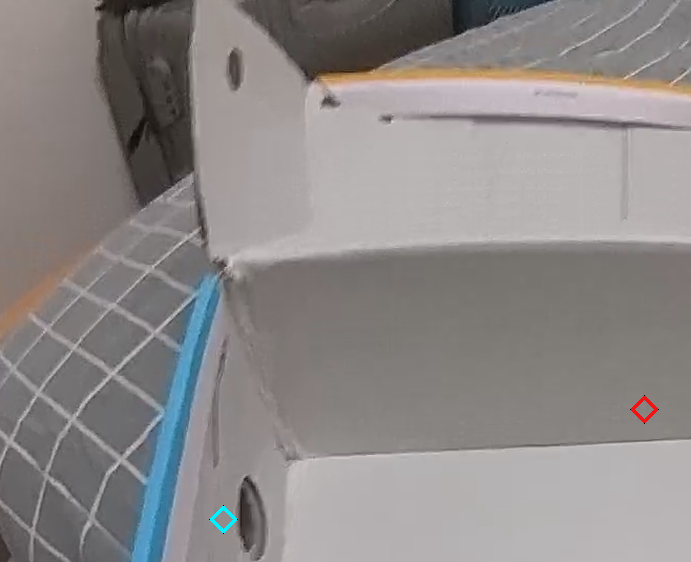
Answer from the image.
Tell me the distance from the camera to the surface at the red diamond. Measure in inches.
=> 10.8
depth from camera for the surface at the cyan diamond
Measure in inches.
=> 8.5
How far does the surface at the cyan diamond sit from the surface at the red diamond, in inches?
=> 7.7
